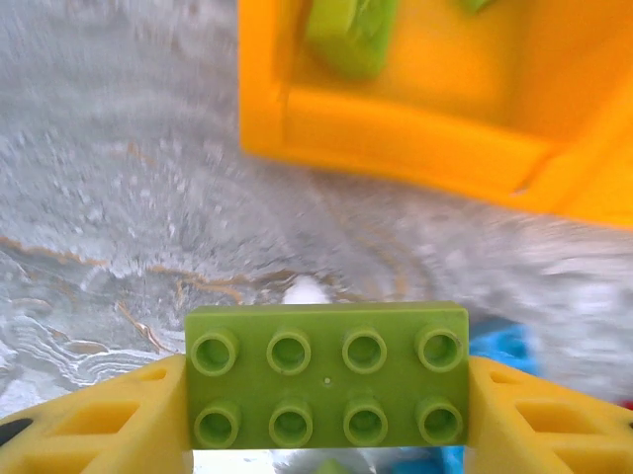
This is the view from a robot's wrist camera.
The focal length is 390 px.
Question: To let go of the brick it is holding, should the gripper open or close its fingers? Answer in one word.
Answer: Open

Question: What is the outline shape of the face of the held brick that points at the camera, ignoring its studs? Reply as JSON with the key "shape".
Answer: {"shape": "rectangle"}

Question: I'm trying to tell which is farther from the camera, the lime green eight-stud plastic brick located at x=326, y=370 or the orange rectangular plastic bin located at x=396, y=138.
Answer: Of the lime green eight-stud plastic brick located at x=326, y=370 and the orange rectangular plastic bin located at x=396, y=138, the one with the larger depth is the orange rectangular plastic bin.

Question: Give the depth of the spot at pixel x=162, y=369 relative to the camera.
Answer: From where the picture was taken, the spot at pixel x=162, y=369 is about 8.3 cm away.

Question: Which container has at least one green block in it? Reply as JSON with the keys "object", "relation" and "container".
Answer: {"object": "green block", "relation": "in", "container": "orange bin"}

